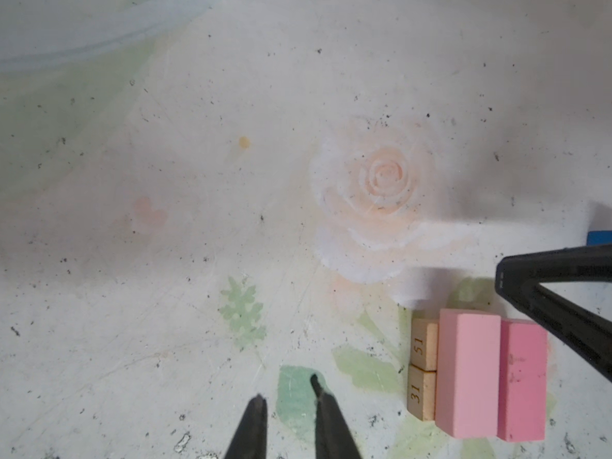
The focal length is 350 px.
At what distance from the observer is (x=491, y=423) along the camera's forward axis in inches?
7.57

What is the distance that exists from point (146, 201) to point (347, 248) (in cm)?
11.0

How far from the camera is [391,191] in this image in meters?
0.213

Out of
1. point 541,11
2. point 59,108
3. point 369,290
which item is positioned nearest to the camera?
point 59,108

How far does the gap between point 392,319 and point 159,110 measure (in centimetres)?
16.7

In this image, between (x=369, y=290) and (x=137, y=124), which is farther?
(x=369, y=290)

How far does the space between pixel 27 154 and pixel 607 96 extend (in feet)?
1.279

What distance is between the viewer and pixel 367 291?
205 mm

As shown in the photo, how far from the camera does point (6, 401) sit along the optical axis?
0.147 meters

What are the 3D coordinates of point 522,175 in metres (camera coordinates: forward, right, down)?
(0.247, 0.150, -0.036)

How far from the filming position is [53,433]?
152mm

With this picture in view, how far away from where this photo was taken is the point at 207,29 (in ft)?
0.592

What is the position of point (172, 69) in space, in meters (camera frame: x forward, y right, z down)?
(0.174, -0.069, -0.077)

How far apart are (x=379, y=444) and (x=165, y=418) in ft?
0.391

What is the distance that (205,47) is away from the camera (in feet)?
0.590

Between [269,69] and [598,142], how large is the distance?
0.259 metres

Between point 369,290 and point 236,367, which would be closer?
point 236,367

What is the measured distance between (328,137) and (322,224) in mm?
47

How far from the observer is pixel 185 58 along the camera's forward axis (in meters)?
0.176

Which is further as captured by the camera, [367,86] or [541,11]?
[541,11]

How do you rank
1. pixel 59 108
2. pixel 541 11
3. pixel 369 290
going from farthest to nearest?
pixel 541 11 > pixel 369 290 > pixel 59 108

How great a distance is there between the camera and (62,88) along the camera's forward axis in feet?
0.517

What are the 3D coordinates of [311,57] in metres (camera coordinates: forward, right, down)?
(0.199, 0.003, -0.094)
